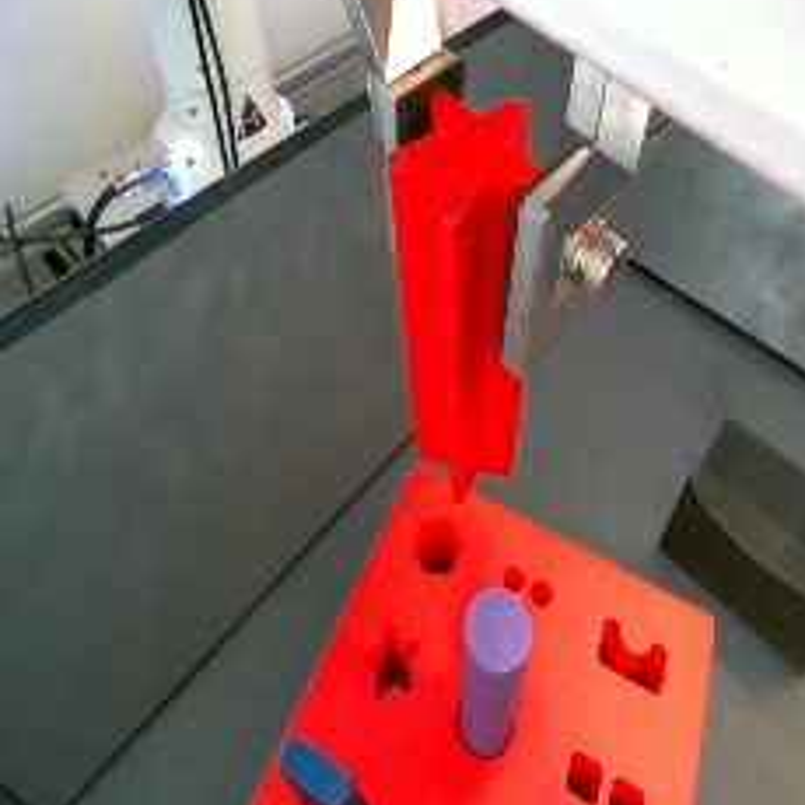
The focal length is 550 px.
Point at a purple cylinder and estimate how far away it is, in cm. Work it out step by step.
Pixel: (495, 628)
Opposite edges: (466, 670), (519, 673)
Span in the image = sqrt((519 - 466)^2 + (673 - 670)^2) = 53 px
Actual span: about 2.6 cm
Depth = focal length * actual span / span in the image = 550 * 2.6 / 53 = 27.0 cm
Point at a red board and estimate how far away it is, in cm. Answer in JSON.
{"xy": [607, 729], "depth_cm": 33.4}
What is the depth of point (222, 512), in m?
0.41
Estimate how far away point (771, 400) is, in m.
0.53
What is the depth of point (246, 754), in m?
0.38
